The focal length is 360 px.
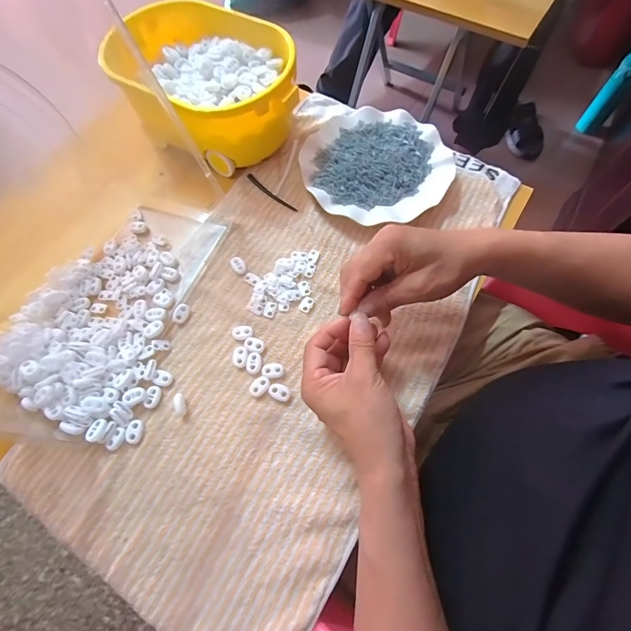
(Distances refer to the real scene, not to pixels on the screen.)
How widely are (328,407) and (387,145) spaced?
13.89 inches

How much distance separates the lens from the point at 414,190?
44.5cm

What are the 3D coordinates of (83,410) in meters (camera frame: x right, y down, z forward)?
(-0.224, 0.091, 0.346)

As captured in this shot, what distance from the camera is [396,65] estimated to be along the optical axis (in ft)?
3.949

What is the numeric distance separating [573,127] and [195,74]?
1262mm

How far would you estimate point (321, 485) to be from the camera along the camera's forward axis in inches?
13.02

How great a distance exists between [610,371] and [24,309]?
1.870ft

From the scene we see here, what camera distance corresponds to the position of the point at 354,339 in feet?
1.020

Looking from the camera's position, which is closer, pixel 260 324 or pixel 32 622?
pixel 260 324

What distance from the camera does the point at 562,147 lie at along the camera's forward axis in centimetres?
115.6

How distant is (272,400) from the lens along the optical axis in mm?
363

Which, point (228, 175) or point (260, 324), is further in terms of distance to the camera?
point (228, 175)

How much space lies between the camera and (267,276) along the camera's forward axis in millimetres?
412

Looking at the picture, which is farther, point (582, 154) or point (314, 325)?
point (582, 154)

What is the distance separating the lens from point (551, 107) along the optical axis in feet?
4.721

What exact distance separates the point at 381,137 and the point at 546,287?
27.7 centimetres

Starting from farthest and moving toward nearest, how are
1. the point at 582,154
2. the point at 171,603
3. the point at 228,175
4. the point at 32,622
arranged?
the point at 582,154 > the point at 32,622 > the point at 228,175 > the point at 171,603

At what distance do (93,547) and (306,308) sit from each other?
0.297m

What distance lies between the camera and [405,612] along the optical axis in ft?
0.800

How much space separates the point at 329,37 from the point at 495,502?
5.761 feet

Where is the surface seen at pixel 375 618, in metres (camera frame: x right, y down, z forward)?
(0.041, 0.210, 0.248)

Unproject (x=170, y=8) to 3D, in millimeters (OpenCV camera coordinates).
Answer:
(-184, -391, 456)

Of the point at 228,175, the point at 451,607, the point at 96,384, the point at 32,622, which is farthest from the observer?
the point at 32,622
